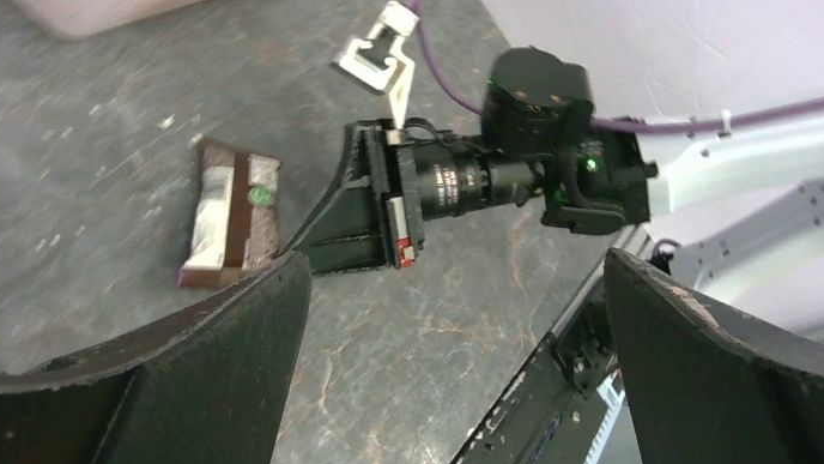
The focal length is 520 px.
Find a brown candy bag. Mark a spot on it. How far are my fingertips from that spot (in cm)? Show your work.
Where the fingertips would meet: pixel (453, 257), depth ≈ 14.9 cm
Brown candy bag: pixel (235, 239), depth ≈ 34.8 cm
Ahead = object depth - fingertip depth = 34.8 - 14.9 = 19.9 cm
Right of the fingertips ≈ -15.0 cm
Down from the fingertips ≈ 1.3 cm
Straight-line distance = √(ahead² + right² + down²) = √(19.9² + (-15.0)² + 1.3²) = 25.0 cm
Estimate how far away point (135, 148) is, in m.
0.37
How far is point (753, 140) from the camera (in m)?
0.35
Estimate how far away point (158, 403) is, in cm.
7.3
